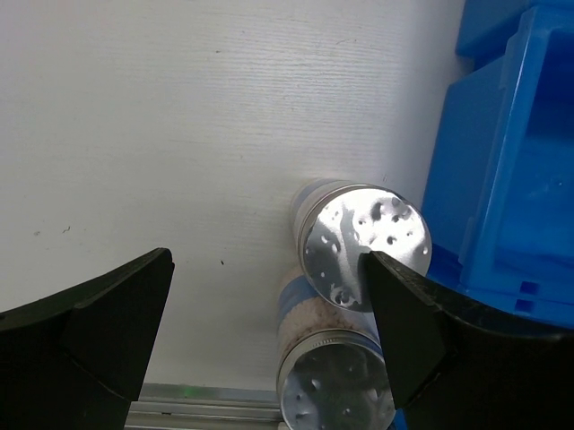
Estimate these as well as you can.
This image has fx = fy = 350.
Operator: I'm wondering how far point (145, 282) is from point (477, 164). [centimeters] Round it. Leave out the unit.
Robot: 20
Operator: If I'm looking through this camera, how far away is point (53, 234) (centimeters)? Round it. Leave out the unit.
Robot: 30
Operator: which of point (555, 110) and point (526, 291) does the camera see from farther away
Robot: point (555, 110)
Operator: How far from the camera would you say point (477, 164) is (centimeters)? Round it. Leave out the unit.
Robot: 22
Operator: Depth reading at point (145, 282) (centimeters)? Round it. Leave out the unit.
Robot: 12
